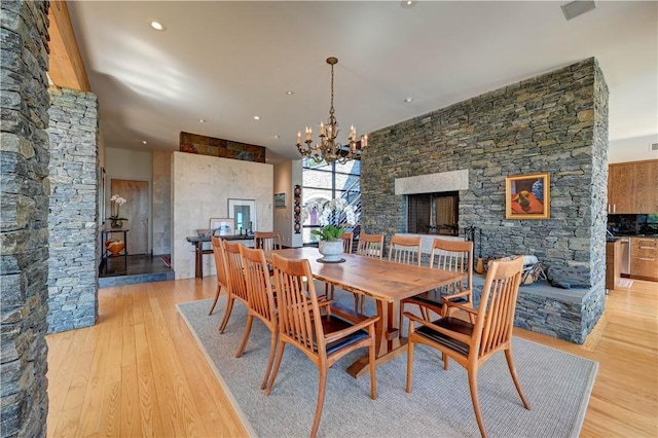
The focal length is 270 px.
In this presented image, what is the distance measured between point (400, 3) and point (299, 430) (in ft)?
10.6

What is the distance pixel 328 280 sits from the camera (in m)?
2.05

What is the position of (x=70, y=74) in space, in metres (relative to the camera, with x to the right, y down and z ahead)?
(-2.73, -1.53, 2.84)

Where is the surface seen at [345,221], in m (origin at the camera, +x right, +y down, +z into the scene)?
(0.60, 0.09, 9.48)

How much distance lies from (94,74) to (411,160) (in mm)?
4921

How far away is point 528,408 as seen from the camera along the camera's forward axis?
68.9 inches

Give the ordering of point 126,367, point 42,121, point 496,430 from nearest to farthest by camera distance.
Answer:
point 42,121, point 496,430, point 126,367

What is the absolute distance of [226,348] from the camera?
2.55 metres

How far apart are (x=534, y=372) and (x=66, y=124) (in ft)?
17.3

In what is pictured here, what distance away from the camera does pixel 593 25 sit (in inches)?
98.7

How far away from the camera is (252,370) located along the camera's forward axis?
2.19 meters

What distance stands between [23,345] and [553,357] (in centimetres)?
353

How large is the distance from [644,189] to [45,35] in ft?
28.1

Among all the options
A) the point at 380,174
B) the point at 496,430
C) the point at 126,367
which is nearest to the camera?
the point at 496,430

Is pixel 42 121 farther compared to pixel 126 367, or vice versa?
pixel 126 367

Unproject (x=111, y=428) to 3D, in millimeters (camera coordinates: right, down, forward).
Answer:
(-1306, 1256, 1616)

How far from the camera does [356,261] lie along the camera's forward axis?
282 cm

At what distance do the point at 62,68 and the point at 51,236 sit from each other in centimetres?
177

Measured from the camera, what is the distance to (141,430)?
1606mm

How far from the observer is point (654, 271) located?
5098mm

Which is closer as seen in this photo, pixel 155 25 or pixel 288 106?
pixel 155 25

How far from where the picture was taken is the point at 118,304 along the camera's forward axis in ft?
12.3

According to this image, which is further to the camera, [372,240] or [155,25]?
[372,240]
